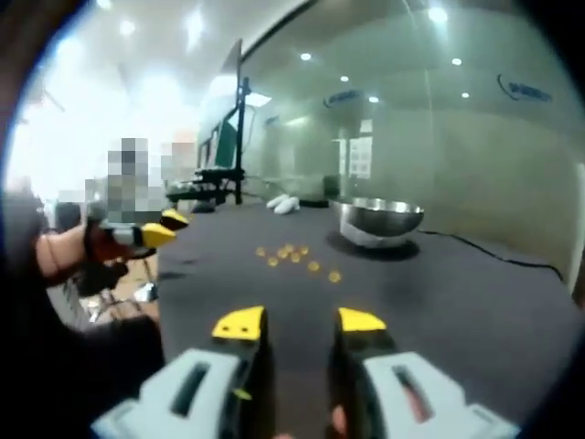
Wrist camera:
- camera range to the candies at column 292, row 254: 33.6 cm
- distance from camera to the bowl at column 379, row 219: 29.0 cm
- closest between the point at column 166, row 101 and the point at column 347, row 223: the point at column 347, row 223
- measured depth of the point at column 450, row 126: 42.9 cm
